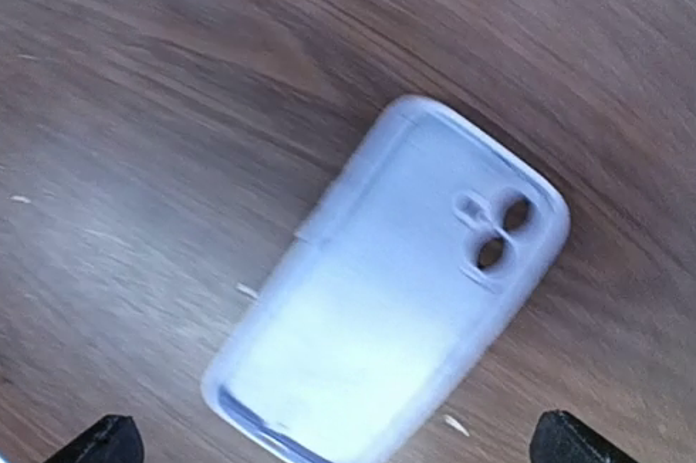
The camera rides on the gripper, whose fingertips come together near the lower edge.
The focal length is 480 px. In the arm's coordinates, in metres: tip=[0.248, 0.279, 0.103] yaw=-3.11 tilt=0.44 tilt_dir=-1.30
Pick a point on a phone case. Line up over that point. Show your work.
Phone case: pixel (421, 253)
Going straight down, the gripper lands at: (361, 336)
Gap right in the picture ≈ 0.023 m
Gap up in the picture ≈ 0.032 m
Picture right, in the arm's axes = (cos(yaw), sin(yaw)) = (cos(-3.11), sin(-3.11)) = (-1.000, -0.032)
Picture up, in the arm's axes = (-sin(yaw), cos(yaw)) = (0.032, -1.000)
Move = gap right × picture right + gap up × picture up = 0.023 × (-1.000, -0.032) + 0.032 × (0.032, -1.000) = (-0.022, -0.033) m
Goal = tip + move = (0.248, 0.279) + (-0.022, -0.033) = (0.226, 0.246) m
Distance to move = √((-0.022)² + (-0.033)²) = 0.040 m
Lined up before the move (within 0.02 m)? 0.040 ≥ 0.02, so no
